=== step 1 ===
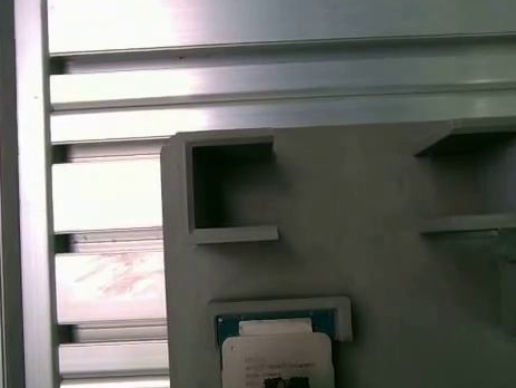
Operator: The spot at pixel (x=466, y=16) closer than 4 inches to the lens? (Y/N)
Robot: N
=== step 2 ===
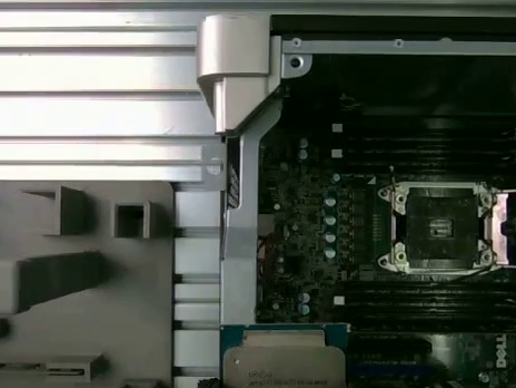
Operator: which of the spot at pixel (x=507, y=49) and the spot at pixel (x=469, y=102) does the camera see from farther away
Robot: spot at pixel (x=469, y=102)
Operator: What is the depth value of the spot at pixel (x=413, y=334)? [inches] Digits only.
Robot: 13.8
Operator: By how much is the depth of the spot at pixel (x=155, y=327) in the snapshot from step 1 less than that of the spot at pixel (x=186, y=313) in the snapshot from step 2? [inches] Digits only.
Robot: 7.2
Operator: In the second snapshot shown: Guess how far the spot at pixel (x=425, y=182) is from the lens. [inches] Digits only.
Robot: 14.2
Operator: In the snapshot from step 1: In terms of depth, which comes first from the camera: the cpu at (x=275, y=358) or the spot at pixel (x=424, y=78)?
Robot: cpu at (x=275, y=358)
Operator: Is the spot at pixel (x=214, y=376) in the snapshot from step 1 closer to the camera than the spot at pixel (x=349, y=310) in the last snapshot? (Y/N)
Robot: Y
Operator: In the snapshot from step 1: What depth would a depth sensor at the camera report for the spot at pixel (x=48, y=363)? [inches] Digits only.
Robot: 7.4
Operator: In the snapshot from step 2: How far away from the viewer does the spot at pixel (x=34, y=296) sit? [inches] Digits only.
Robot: 10.1
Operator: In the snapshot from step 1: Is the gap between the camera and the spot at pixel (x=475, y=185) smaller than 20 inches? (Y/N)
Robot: Y
